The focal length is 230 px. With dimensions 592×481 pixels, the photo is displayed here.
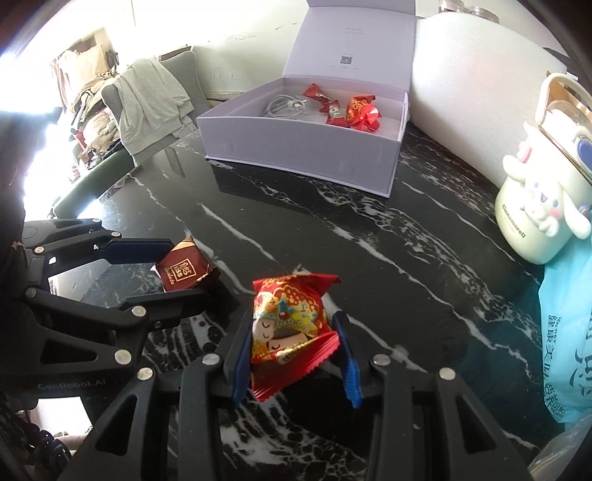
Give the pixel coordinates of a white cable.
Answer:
[285,106]

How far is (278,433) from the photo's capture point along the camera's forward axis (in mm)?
97

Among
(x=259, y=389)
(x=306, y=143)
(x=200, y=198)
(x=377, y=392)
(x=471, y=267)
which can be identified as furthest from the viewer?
(x=200, y=198)

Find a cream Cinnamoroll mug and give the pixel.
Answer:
[537, 207]

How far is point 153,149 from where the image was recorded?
70.6 centimetres

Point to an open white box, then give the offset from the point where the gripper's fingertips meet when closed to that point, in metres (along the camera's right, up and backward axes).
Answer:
(296, 148), offset (0.001, 0.137, -0.067)

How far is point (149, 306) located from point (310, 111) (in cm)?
35.7

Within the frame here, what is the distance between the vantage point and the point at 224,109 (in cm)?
24.2

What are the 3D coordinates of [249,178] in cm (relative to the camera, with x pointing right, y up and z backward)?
(-4.7, 8.1, -22.3)

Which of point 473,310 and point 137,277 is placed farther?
point 137,277

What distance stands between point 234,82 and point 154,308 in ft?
3.394

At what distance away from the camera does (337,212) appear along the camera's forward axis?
18.7 centimetres

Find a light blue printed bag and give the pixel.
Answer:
(570, 352)

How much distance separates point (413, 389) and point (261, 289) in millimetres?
84

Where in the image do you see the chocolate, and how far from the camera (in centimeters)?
[183,274], 13.5 centimeters

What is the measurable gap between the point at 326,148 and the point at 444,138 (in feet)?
0.685

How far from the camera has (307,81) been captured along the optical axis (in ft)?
1.017

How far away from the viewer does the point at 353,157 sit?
0.179 m

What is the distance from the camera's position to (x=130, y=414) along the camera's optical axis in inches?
1.83

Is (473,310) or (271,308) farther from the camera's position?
(473,310)

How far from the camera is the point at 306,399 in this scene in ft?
0.356

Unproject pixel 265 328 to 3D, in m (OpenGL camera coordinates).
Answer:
(-0.013, -0.033, -0.101)
